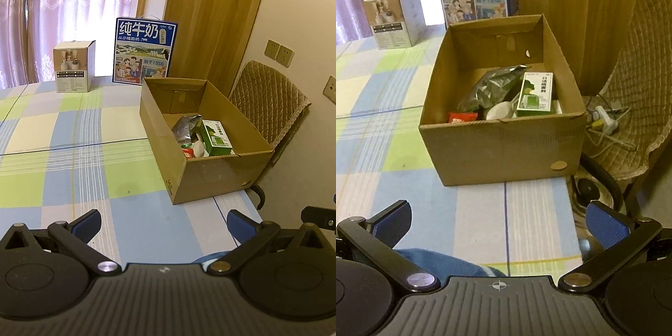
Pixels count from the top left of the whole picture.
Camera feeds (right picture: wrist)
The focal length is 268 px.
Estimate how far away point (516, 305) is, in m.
0.049
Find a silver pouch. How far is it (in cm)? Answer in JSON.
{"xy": [493, 86], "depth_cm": 48.8}
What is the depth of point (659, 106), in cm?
70.6
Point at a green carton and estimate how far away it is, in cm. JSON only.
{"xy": [535, 95], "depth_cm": 46.9}
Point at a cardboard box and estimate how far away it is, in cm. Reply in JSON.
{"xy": [503, 138], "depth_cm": 34.4}
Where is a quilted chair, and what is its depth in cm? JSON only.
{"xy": [667, 63], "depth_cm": 65.2}
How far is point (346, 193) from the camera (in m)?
0.420
